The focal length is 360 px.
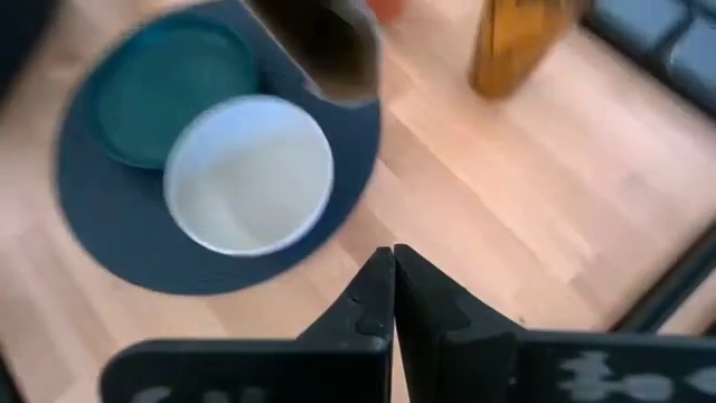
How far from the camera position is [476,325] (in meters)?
0.06

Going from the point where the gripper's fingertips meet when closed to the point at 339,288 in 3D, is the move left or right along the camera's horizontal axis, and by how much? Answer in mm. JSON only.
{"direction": "left", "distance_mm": 29}

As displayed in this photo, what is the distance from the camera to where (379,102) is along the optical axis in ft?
1.38

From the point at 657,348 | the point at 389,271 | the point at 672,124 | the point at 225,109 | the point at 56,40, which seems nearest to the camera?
the point at 657,348

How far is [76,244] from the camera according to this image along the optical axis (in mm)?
401

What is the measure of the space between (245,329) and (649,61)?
20.24 inches

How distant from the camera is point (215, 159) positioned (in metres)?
0.38

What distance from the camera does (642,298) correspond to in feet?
1.12

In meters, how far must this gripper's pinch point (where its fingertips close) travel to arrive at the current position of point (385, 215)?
0.28

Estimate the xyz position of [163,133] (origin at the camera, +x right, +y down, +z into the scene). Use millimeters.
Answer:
(-222, -78, 415)

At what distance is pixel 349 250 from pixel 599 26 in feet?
1.26

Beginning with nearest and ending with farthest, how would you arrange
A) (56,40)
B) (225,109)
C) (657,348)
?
(657,348) < (225,109) < (56,40)

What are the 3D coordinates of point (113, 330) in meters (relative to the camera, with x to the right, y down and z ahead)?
(-0.252, 0.133, 0.372)

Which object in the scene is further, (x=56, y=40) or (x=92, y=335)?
(x=56, y=40)

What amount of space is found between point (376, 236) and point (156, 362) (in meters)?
0.35

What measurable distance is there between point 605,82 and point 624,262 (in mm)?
202

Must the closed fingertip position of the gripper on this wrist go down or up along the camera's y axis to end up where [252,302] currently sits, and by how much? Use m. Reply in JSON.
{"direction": "down", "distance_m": 0.084}

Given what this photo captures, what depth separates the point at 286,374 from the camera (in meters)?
0.04

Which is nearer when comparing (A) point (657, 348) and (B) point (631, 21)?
(A) point (657, 348)

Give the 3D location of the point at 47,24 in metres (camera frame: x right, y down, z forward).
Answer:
(-0.411, -0.235, 0.479)

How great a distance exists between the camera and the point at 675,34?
1.280 feet

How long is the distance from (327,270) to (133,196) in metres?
0.23

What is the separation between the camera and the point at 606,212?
1.204ft

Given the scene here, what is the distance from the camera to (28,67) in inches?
18.60

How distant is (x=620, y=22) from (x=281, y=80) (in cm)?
39.4

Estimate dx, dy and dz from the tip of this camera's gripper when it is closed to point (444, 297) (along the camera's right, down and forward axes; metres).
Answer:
(0.006, 0.000, -0.039)
